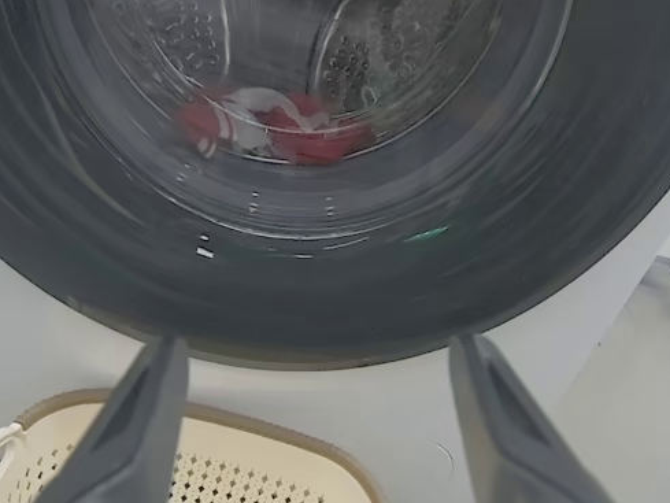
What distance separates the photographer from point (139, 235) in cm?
42.4

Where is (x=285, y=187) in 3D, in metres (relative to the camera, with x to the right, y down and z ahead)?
(-0.033, -0.043, 0.455)

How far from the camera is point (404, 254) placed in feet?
1.449

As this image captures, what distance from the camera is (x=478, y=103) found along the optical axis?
44.5 centimetres

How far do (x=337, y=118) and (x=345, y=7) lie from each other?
7.3 cm

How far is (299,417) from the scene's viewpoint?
0.562 meters

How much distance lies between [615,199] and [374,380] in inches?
9.06

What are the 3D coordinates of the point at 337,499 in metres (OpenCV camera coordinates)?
(0.002, 0.190, 0.505)

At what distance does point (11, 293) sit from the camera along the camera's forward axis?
18.80 inches

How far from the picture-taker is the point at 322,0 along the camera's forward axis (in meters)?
0.439

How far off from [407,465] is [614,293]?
9.61 inches

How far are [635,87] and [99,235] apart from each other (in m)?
0.330

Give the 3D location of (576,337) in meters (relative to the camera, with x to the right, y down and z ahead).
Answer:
(0.185, 0.067, 0.519)

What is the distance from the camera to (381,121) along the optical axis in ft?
1.552

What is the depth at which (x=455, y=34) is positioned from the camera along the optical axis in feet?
1.447

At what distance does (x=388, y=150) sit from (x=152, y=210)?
16.6 cm

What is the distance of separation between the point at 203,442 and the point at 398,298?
0.653 feet

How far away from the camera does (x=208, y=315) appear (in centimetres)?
44.5
